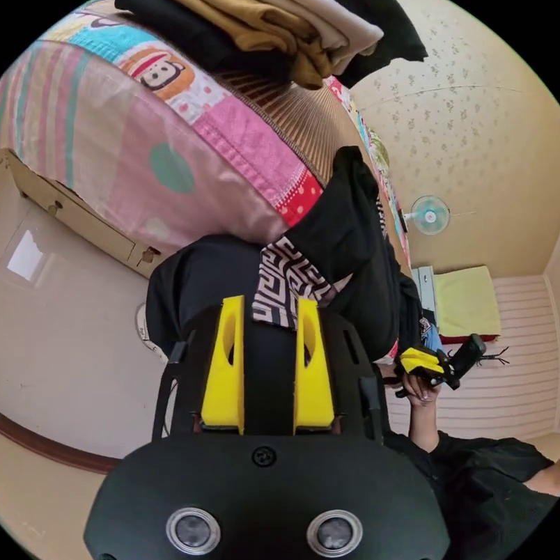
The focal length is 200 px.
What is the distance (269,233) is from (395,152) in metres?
1.784

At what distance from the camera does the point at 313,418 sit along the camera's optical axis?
0.187ft

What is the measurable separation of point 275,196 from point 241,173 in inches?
1.63

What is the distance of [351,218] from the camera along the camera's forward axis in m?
0.251

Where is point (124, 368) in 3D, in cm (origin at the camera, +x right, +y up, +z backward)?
(-50.2, -26.8, -46.8)

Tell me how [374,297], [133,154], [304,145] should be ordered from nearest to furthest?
[133,154] < [304,145] < [374,297]

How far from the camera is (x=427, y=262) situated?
2194 mm

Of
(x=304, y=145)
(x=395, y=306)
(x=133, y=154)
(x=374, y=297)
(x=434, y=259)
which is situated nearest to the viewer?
(x=133, y=154)

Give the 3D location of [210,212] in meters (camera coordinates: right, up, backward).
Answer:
(-0.081, 0.081, -0.221)

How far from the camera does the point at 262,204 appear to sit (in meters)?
0.196

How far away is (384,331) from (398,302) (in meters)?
0.167

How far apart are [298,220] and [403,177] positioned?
1.872 m

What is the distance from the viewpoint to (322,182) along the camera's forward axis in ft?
0.751

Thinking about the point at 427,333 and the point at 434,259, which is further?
the point at 434,259

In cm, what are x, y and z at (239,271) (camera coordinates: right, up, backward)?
(-4.4, 1.0, -21.0)

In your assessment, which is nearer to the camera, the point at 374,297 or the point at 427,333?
the point at 374,297

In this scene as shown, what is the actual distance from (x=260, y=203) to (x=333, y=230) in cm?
9.8

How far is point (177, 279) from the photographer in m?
0.212

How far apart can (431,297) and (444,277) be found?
39.9 centimetres

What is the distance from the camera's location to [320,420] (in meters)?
0.056

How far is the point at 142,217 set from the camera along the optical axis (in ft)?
0.817

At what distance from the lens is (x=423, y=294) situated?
207.9cm

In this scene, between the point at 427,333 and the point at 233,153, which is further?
the point at 427,333
